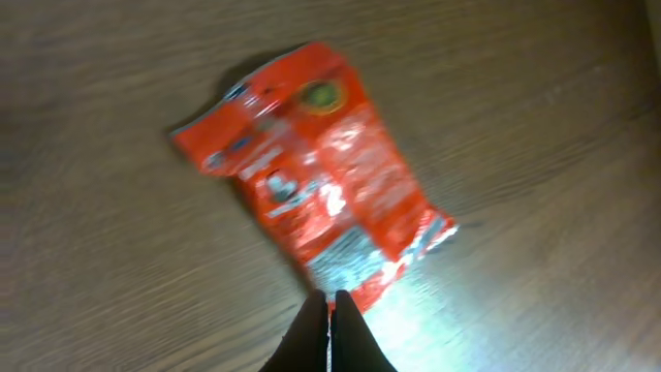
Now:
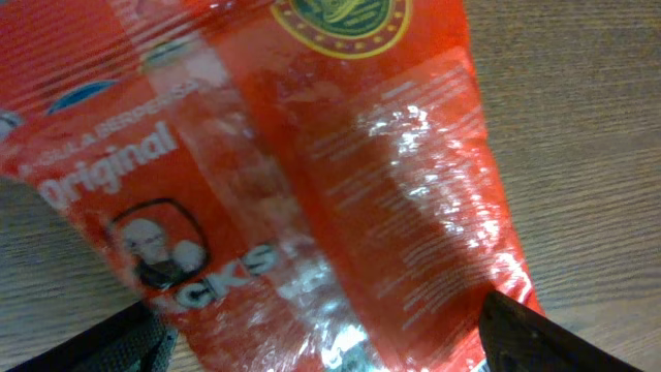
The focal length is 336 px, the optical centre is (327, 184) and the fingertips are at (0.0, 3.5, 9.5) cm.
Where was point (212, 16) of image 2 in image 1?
[276, 108]
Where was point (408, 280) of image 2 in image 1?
[373, 194]
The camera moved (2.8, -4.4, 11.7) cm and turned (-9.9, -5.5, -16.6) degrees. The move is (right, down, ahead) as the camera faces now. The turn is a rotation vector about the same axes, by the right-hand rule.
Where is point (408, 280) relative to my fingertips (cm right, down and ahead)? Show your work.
In image 1: (373, 194)
Lens distortion: small
With the camera's turn undone = (373, 194) rotated by (9.9, 5.5, 16.6) degrees = (410, 154)
Disparity in y = 154 - 280 = -126 px
Pixels from centre = 154 - 184 = -30 px
Depth = (focal length * move down - pixels from centre * move ahead) / disparity = (336 * (-4.4) - (-30) * 11.7) / (-126) = (-1478.4 - (-351)) / (-126) = -1127.4 / (-126) = 8.9 cm
Right of the camera = (x - centre x) * depth / focal length = (408 - 327) * 8.9 / 336 = 2.1 cm
Down from the camera = (y - centre y) * depth / focal length = (280 - 184) * 8.9 / 336 = 2.5 cm
Offset = (right, down, depth) - fingertips = (2.1, 2.5, 8.9) - (0.0, 3.5, 9.5) = (2.1, -1.0, -0.6) cm
Between the fingers? maybe
